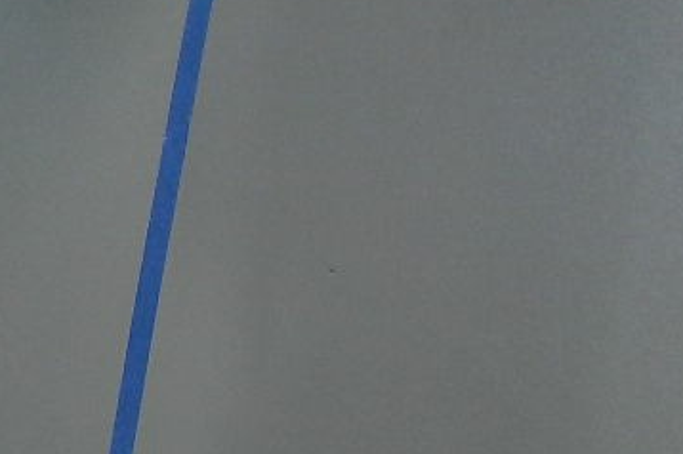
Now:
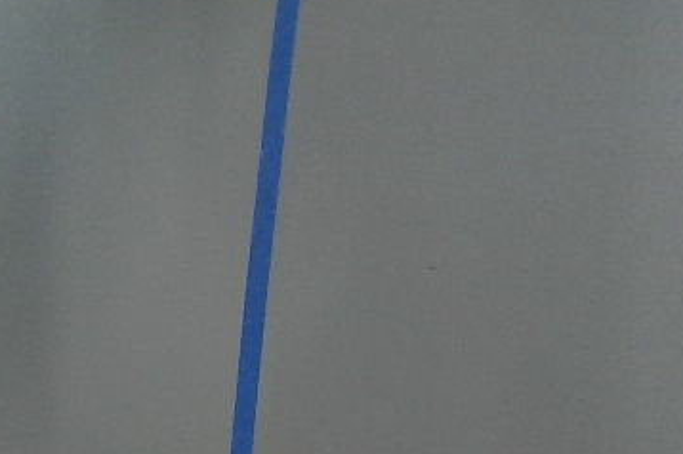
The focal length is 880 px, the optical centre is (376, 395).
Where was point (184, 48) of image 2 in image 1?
[93, 27]
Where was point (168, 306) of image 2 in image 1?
[57, 291]
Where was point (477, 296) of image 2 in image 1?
[374, 303]
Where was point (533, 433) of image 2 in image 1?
[420, 447]
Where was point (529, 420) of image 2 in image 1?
[417, 433]
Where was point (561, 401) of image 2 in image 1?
[451, 415]
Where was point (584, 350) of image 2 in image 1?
[477, 364]
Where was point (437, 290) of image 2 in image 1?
[334, 294]
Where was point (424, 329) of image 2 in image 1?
[317, 332]
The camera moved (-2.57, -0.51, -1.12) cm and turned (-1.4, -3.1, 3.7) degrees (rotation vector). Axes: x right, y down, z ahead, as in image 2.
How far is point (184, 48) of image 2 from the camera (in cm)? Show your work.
In image 1: (93, 27)
Lens distortion: small
Corrected for the turn = (93, 27) rotated by (1.4, 3.1, -3.7) degrees = (119, 25)
Disparity in x = 119 - 184 = -65 px
Pixels from centre = 119 - 376 = -257 px
Depth = (focal length · move right - pixels from centre · move ahead) / disparity = (880 · (-2.57) - (-257) · (-1.12)) / (-65) = (-2261.6 - 287.84) / (-65) = -2549.44 / (-65) = 39.2 cm
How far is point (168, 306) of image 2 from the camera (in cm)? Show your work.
In image 1: (57, 291)
Lens distortion: small
Corrected for the turn = (57, 291) rotated by (1.4, 3.1, -3.7) degrees = (102, 290)
Disparity in x = 102 - 168 = -66 px
Pixels from centre = 102 - 376 = -274 px
Depth = (focal length · move right - pixels from centre · move ahead) / disparity = (880 · (-2.57) - (-274) · (-1.12)) / (-66) = (-2261.6 - 306.88) / (-66) = -2568.48 / (-66) = 38.9 cm
